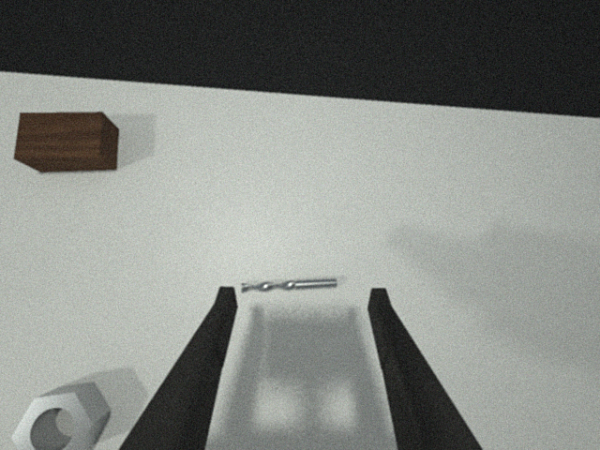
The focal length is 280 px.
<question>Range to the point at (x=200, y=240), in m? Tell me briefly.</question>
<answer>Depth: 0.221 m.</answer>
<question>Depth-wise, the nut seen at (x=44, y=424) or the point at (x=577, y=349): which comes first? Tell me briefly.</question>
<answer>The nut seen at (x=44, y=424).</answer>
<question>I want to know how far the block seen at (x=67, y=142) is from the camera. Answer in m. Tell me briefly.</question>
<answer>That's 0.204 m.</answer>
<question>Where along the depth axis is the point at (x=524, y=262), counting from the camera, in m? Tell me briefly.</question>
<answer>0.243 m from the camera.</answer>
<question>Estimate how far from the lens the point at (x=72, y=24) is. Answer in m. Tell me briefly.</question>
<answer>Maybe 1.123 m.</answer>
